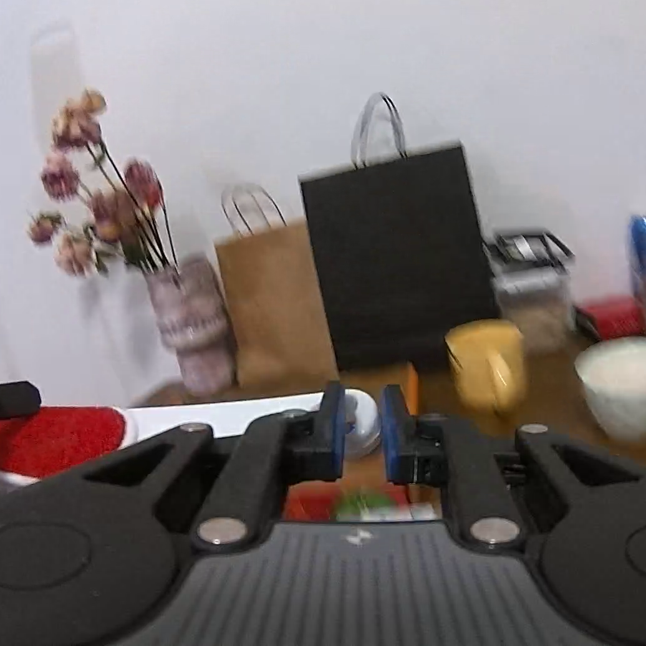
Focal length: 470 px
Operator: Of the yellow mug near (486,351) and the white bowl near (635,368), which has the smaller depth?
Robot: The white bowl is nearer.
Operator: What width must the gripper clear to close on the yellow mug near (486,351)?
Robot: 8.6 centimetres, roughly.
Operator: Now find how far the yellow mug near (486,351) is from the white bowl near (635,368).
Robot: Roughly 17.6 centimetres.
